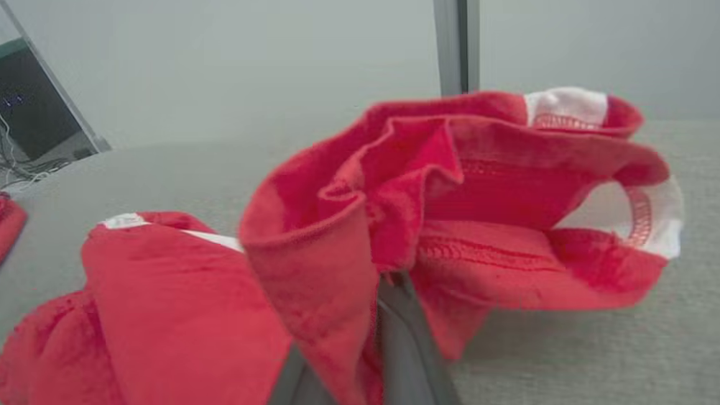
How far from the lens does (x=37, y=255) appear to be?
0.297m

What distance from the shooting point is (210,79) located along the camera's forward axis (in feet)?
2.542

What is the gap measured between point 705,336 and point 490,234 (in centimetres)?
10.3

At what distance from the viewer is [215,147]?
42.4 cm

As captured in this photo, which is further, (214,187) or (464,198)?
(214,187)

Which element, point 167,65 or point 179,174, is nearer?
point 179,174

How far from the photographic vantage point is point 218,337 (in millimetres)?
136

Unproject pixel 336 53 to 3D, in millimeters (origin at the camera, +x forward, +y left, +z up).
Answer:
(655, 43, 273)

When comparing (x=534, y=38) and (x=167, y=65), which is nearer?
(x=534, y=38)

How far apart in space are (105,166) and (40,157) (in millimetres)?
1774

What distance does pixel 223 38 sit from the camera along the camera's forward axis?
0.702 m

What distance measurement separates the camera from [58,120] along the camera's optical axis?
1.860 meters

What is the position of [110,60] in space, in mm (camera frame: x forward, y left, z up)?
(823, 587, 333)

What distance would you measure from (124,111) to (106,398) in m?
0.992

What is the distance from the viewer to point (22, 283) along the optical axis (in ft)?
0.888

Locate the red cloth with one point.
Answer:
[458,209]

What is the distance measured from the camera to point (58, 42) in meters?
0.830

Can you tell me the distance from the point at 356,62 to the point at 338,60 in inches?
1.41
